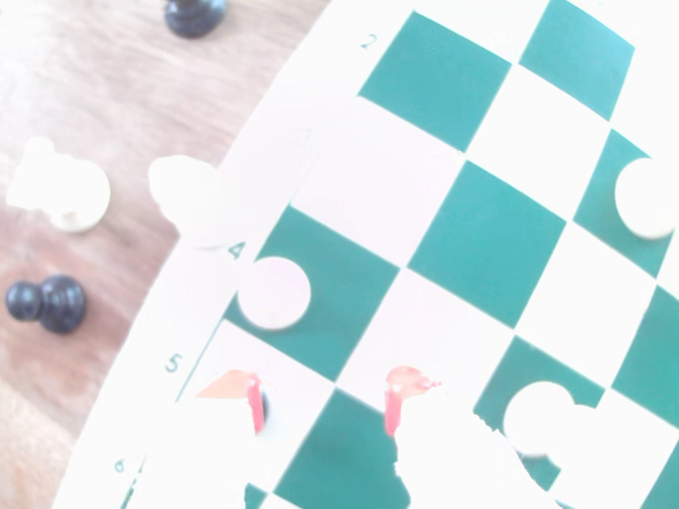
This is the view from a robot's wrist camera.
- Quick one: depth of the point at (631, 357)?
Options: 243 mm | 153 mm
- 153 mm
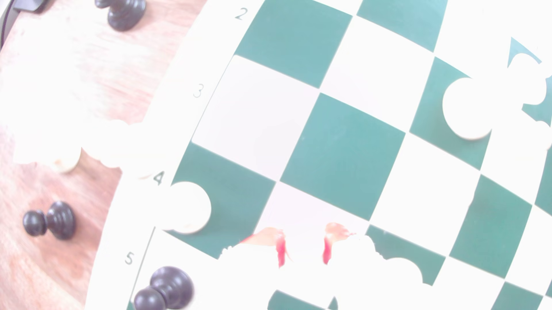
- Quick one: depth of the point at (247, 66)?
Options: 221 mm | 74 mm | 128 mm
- 128 mm
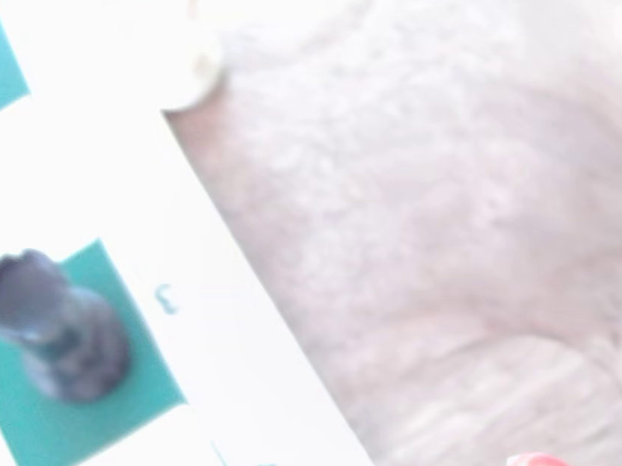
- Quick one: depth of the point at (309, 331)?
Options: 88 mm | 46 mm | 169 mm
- 169 mm
